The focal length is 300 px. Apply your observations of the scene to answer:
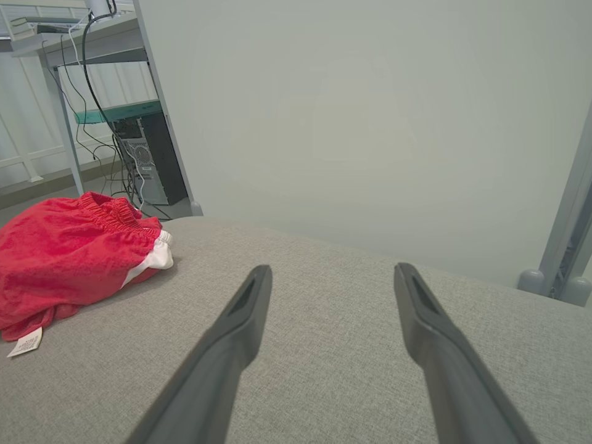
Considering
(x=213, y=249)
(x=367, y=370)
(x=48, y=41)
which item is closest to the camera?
(x=367, y=370)

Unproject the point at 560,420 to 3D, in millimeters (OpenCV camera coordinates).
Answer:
(173, 130, 167)

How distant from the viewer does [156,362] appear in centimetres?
26.3

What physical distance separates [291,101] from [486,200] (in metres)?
0.46

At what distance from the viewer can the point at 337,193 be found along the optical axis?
717 mm

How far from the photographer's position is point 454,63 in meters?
0.49

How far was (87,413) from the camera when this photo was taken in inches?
9.05

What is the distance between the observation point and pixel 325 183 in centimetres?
72.4

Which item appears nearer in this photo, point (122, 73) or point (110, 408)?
point (110, 408)

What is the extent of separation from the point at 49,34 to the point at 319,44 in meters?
0.90

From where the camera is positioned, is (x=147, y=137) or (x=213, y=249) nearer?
(x=213, y=249)

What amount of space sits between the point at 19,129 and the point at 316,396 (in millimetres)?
2508

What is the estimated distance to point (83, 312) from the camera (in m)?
0.35

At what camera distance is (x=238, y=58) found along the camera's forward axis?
737 mm

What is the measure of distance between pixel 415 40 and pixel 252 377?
0.56 m

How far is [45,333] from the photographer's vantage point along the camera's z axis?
1.059 ft

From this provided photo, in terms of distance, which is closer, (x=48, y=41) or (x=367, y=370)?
(x=367, y=370)

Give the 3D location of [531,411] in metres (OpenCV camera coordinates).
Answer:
(0.157, 0.127, 0.174)

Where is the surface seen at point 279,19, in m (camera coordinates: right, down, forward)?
(-0.033, -0.409, 0.645)

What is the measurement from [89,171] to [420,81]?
2.13 meters

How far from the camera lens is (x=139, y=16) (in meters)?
0.83

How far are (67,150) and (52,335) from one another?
5.379ft

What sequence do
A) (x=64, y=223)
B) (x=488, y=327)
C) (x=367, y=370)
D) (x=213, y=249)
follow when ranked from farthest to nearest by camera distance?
(x=213, y=249), (x=64, y=223), (x=488, y=327), (x=367, y=370)
